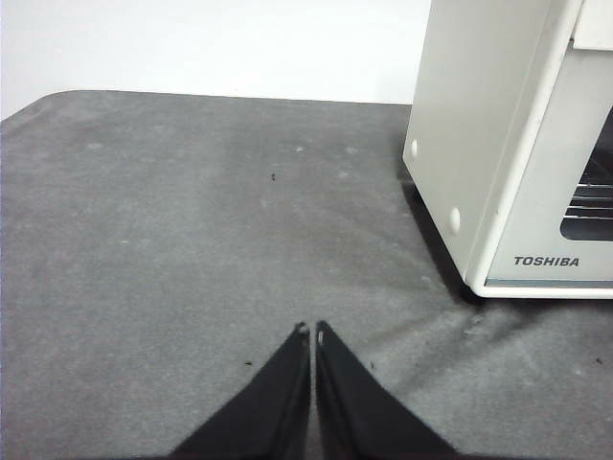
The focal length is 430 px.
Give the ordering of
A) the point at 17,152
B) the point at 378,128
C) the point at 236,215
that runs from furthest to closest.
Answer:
the point at 378,128, the point at 17,152, the point at 236,215

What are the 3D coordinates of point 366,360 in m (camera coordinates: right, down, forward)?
(0.031, 0.078, 0.260)

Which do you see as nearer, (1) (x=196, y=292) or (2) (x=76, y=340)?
(2) (x=76, y=340)

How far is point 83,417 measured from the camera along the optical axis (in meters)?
0.22

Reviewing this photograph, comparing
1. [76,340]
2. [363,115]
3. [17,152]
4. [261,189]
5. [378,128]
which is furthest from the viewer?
[363,115]

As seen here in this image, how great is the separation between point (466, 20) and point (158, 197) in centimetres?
29.4

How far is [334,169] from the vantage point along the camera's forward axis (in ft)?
1.58

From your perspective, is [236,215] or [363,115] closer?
[236,215]

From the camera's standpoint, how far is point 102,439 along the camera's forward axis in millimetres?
212

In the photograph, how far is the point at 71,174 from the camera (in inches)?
17.12

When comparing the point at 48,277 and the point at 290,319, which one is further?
the point at 48,277

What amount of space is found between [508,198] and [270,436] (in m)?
0.20

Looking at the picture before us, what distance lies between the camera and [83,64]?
0.65 m

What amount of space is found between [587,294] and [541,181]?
99 millimetres

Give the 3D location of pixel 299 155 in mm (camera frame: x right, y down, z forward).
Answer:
(-17, -87, 506)

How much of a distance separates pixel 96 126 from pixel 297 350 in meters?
0.54

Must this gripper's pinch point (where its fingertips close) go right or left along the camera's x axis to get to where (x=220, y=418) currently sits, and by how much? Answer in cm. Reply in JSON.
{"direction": "left", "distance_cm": 1.7}

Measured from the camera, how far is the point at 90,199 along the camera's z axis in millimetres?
398

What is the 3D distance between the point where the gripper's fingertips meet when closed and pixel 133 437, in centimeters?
14.6

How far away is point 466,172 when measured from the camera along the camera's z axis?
28.0cm

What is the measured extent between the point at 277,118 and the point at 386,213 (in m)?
0.27

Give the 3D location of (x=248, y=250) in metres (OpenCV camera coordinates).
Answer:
(-0.052, 0.016, 0.345)

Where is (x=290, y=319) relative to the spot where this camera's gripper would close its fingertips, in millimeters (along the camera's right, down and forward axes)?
(-16, 29, 162)

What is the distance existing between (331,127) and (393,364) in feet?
1.30

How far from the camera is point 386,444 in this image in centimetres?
6.7

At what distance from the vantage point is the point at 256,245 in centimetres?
35.2

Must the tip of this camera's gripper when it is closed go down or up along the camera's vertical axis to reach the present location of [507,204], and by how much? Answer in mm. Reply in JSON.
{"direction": "up", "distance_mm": 44}
